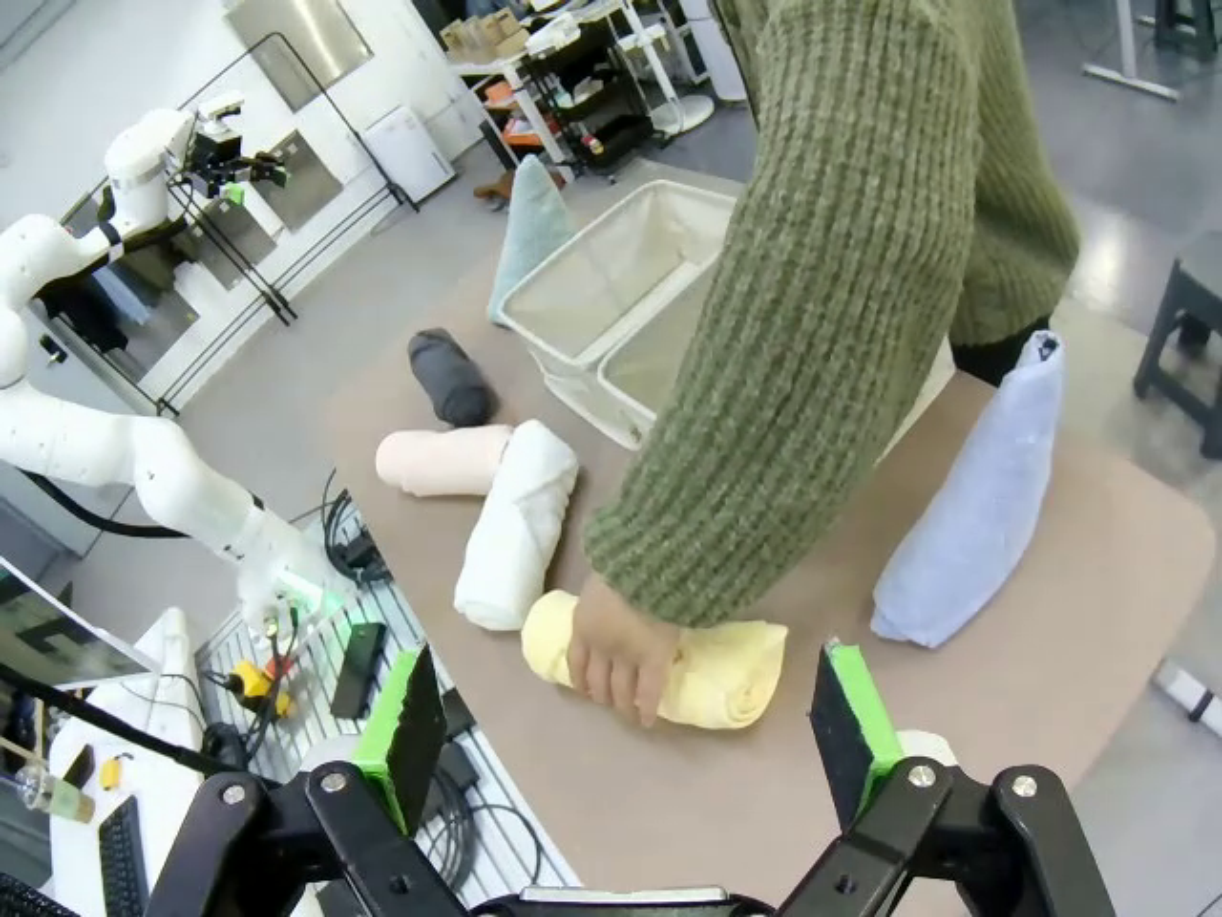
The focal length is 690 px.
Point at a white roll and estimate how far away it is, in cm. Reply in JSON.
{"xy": [516, 535], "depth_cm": 67.8}
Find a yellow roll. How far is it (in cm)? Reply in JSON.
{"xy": [728, 663], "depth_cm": 49.9}
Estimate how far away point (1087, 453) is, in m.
0.535
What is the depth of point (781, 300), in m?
0.326
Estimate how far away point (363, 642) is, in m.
0.969
